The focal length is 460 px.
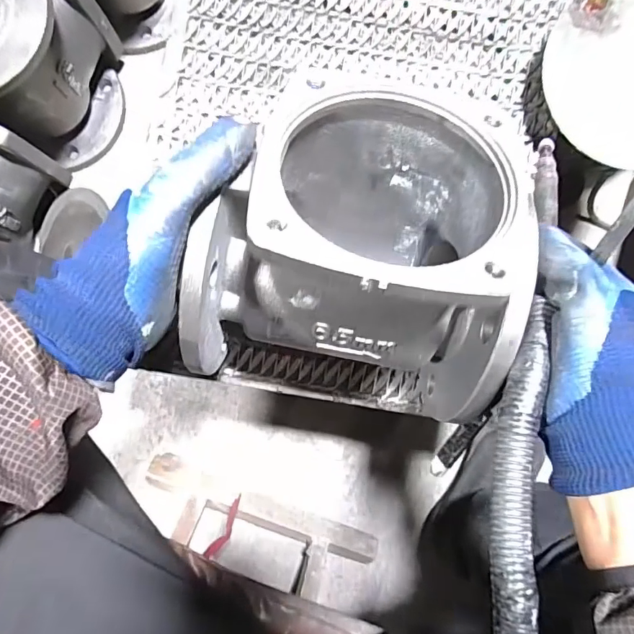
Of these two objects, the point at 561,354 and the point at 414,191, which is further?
the point at 414,191

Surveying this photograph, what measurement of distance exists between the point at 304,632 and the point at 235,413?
0.30 meters

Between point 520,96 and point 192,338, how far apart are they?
39.5cm

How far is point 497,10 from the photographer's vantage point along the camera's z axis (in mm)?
453

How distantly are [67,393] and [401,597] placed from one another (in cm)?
59.9

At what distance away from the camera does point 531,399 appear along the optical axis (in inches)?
9.82

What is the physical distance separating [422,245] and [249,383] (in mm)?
201

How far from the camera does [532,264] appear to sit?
0.26 meters

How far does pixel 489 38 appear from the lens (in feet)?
1.49

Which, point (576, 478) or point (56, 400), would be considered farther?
point (576, 478)

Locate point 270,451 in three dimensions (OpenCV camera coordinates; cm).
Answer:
(-6.3, 18.2, 62.6)

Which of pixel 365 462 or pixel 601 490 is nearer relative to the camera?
pixel 601 490

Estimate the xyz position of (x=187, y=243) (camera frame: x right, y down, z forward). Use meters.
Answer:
(-0.071, -0.041, 0.254)

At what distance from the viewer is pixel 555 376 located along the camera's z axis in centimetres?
25.2

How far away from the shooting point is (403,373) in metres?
0.44

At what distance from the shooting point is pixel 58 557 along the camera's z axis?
0.826ft

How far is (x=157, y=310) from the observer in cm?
24.3

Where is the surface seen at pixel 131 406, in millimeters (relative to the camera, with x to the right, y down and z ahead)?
(-250, 121, 622)

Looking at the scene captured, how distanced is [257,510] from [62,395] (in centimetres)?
45.6

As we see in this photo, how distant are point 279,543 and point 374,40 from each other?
616mm

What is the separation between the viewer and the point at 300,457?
630 millimetres

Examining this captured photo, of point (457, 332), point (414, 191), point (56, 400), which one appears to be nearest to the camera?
point (56, 400)

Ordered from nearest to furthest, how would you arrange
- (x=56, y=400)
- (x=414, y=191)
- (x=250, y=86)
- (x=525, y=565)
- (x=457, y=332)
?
(x=56, y=400) → (x=525, y=565) → (x=457, y=332) → (x=414, y=191) → (x=250, y=86)
